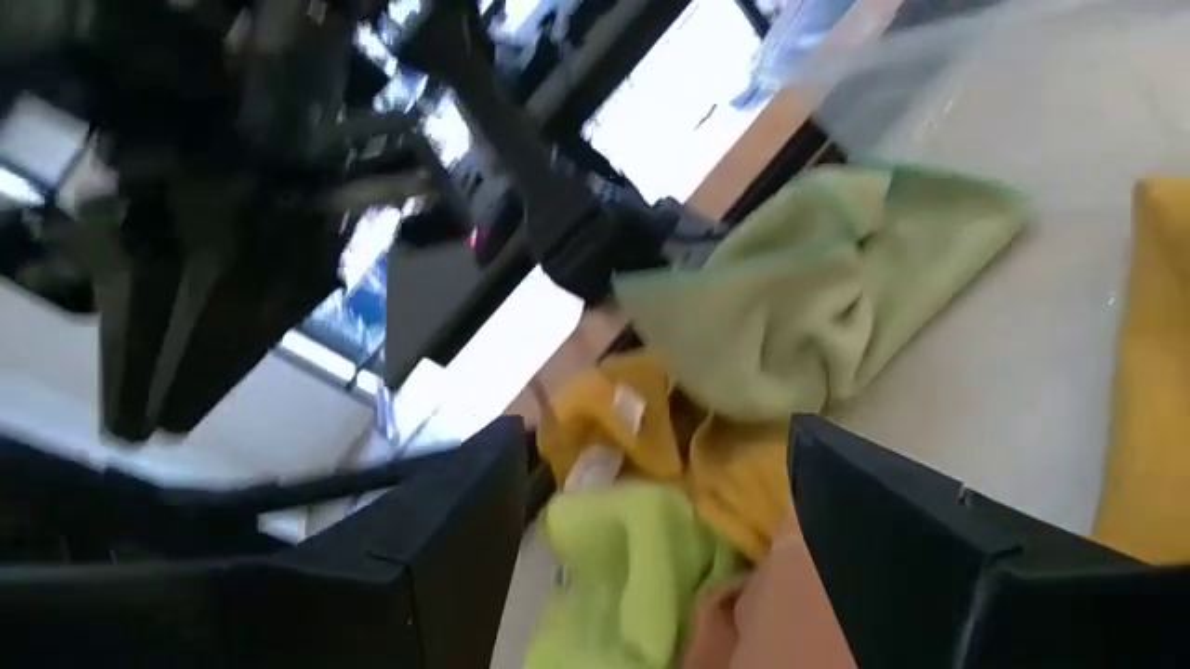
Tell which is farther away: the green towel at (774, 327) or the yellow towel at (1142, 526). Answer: green towel
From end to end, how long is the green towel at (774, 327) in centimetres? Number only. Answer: 22.9
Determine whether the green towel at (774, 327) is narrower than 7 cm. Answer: no
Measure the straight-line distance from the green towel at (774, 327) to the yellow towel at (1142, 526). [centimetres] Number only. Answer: 18.7
